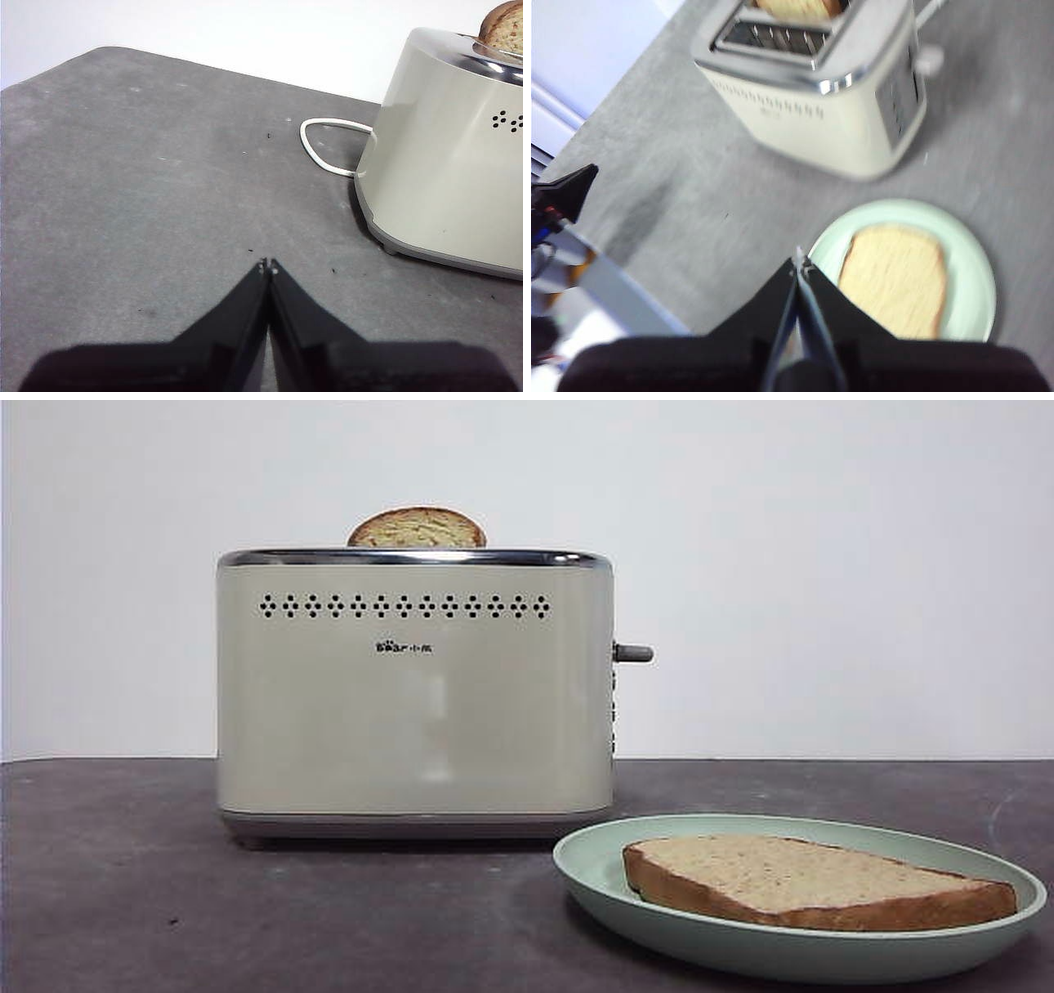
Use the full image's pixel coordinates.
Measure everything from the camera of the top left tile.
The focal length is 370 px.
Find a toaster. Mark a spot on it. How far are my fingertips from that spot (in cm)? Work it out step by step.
Where the fingertips would meet: pixel (267, 271), depth ≈ 13.3 cm
Toaster: pixel (449, 163), depth ≈ 28.4 cm
Forward = object depth − fingertip depth = 28.4 − 13.3 = 15.1 cm
Right of the fingertips ≈ 13.9 cm
Down from the fingertips ≈ -5.2 cm
Distance = √(forward² + right² + down²) = √(15.1² + 13.9² + (-5.2)²) = 21.2 cm
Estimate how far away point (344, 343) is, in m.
0.06
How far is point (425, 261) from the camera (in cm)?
34.9
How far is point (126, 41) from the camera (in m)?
0.71
